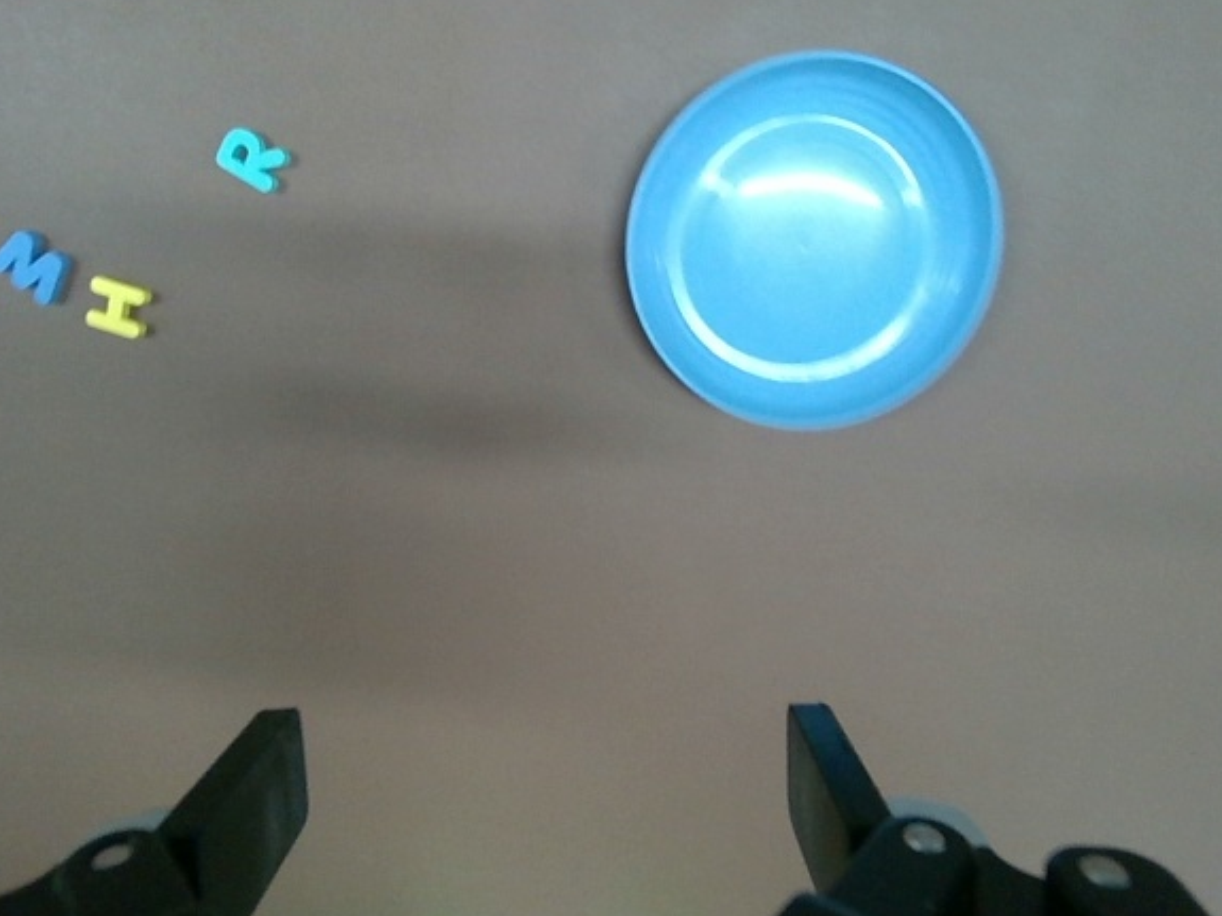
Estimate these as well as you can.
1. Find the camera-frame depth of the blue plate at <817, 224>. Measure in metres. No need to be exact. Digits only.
0.45
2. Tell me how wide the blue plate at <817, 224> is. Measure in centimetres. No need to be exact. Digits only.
20
